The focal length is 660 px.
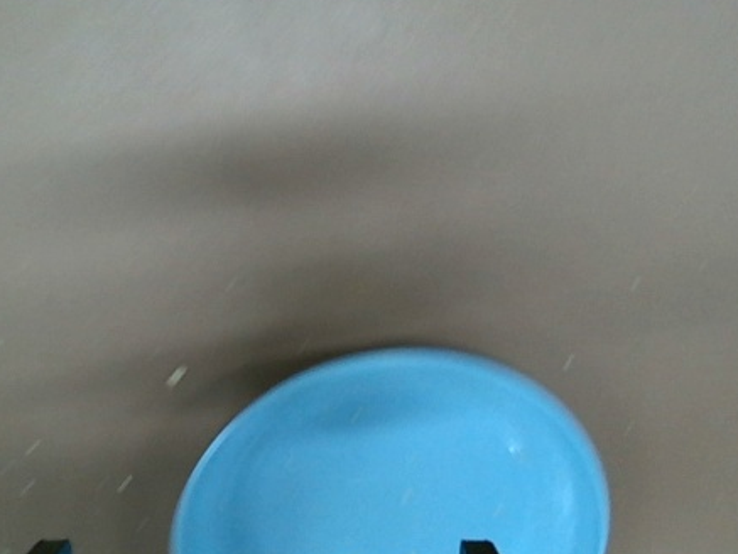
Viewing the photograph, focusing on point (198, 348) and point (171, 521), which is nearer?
point (198, 348)

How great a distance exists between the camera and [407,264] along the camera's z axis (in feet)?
0.939

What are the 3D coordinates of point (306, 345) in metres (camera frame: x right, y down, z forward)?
(-0.028, 0.031, 0.290)

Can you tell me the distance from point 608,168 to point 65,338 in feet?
0.802

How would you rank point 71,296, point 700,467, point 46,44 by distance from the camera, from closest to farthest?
point 46,44 < point 71,296 < point 700,467

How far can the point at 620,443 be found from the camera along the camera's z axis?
32.7 centimetres

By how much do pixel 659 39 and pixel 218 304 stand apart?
210 mm

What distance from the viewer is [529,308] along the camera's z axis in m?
0.300

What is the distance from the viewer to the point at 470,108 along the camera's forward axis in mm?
272

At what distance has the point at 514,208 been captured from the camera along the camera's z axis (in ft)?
0.940

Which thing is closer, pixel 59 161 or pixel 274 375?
pixel 59 161

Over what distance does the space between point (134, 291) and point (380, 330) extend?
0.109 metres

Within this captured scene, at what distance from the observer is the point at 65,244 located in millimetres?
263

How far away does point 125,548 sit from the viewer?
306 millimetres

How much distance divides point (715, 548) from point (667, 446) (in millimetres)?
72

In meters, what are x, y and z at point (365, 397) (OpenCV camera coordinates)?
(-0.002, 0.054, 0.290)

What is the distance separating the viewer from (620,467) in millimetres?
330

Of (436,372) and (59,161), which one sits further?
(436,372)

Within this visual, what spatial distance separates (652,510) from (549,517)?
6.1 cm

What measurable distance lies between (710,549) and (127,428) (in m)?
0.305

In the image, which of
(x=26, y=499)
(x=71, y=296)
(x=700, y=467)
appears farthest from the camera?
(x=700, y=467)

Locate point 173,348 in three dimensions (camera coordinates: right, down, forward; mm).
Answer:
(-87, 32, 282)

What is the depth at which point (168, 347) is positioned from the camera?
28.1 centimetres
